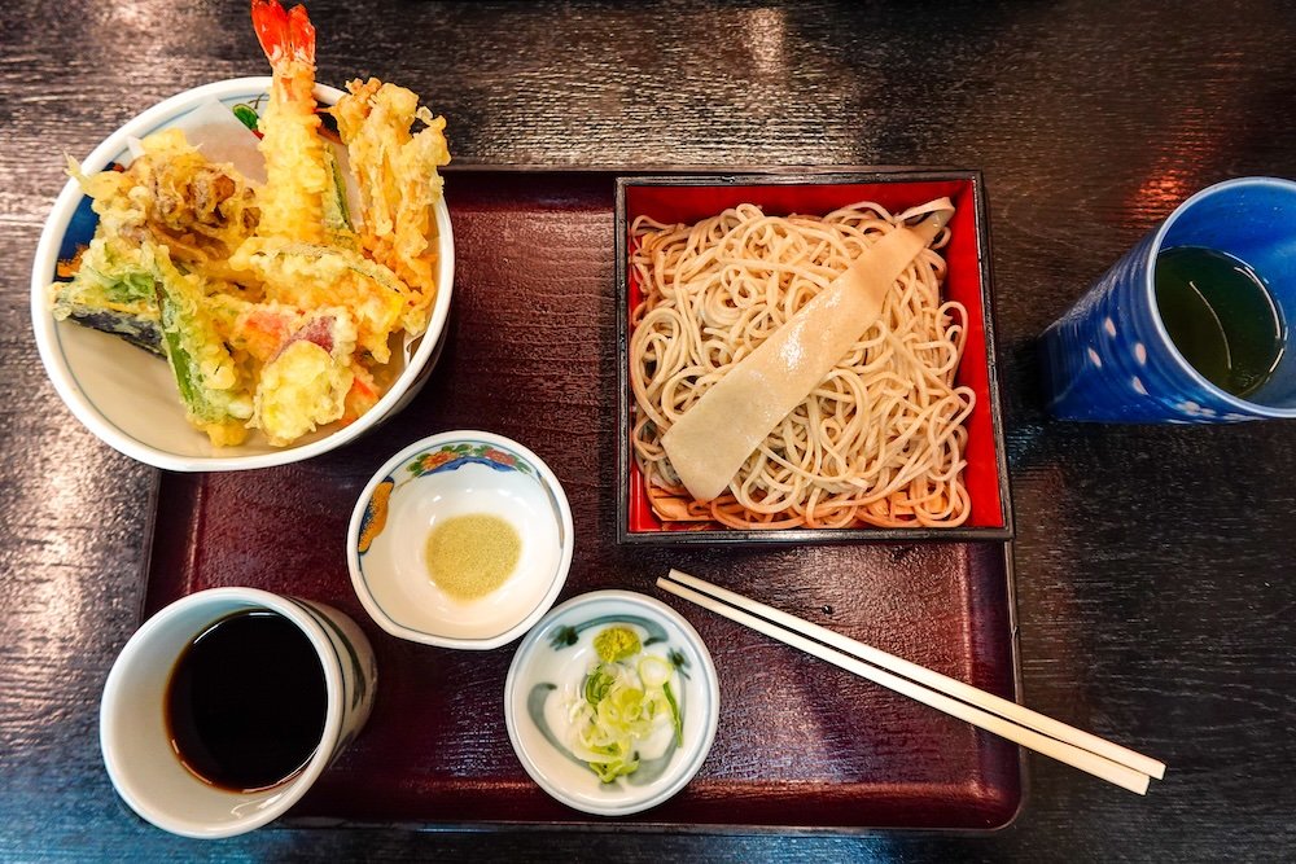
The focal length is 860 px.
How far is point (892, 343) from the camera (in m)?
0.37
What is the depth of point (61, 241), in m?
0.30
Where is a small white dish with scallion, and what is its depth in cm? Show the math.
Position in the image: (611, 702)
Opposite edges: (605, 814), (618, 591)
Apparent span = sqrt((618 - 605)^2 + (814 - 591)^2) = 223 px
Real span ≈ 8.9 cm
Depth = focal length * real span / apparent span = 860 * 8.9 / 223 = 34.3 cm
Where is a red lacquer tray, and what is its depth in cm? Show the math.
Position in the image: (572, 428)
Opposite edges: (163, 473), (1019, 790)
Apparent span = sqrt((1019 - 163)^2 + (790 - 473)^2) = 913 px
Real span ≈ 39.4 cm
Depth = focal length * real span / apparent span = 860 * 39.4 / 913 = 37.1 cm
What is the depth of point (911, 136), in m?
0.42
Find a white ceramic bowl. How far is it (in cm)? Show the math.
Position in the image: (140, 376)
Opposite edges: (105, 143), (265, 465)
Apparent span = sqrt((265 - 105)^2 + (465 - 143)^2) = 360 px
Real span ≈ 13.1 cm
Depth = focal length * real span / apparent span = 860 * 13.1 / 360 = 31.3 cm
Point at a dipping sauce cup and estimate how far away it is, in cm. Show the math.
Position in the image: (224, 697)
Opposite edges: (113, 780), (359, 630)
Apparent span = sqrt((359 - 113)^2 + (780 - 630)^2) = 288 px
Real span ≈ 10.9 cm
Depth = focal length * real span / apparent span = 860 * 10.9 / 288 = 32.5 cm
